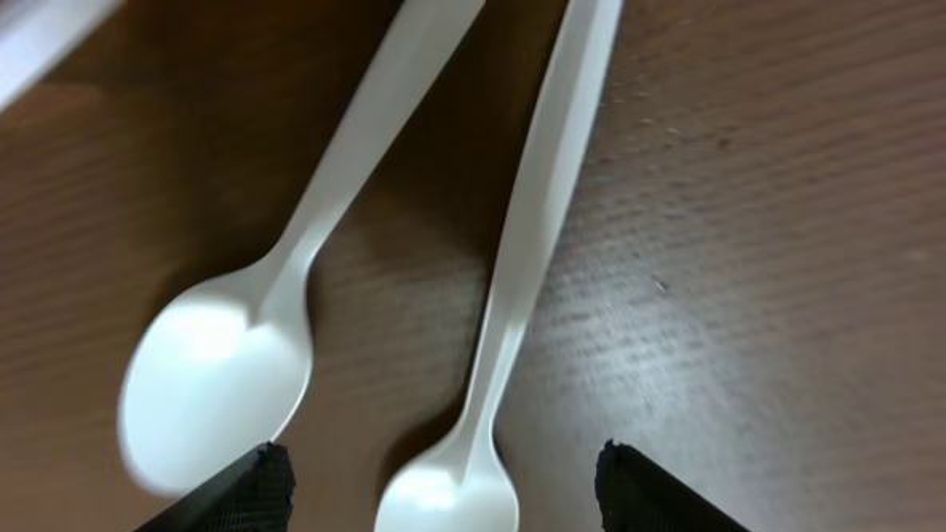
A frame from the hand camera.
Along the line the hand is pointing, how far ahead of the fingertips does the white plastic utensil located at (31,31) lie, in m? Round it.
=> Something like 0.03m.
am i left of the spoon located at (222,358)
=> no
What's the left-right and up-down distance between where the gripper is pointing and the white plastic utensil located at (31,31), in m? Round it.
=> Translate 0.07m left and 0.07m up.
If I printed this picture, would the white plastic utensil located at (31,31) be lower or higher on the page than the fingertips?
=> The white plastic utensil located at (31,31) is higher in the picture.
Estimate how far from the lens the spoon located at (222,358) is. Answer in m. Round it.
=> About 0.11m.
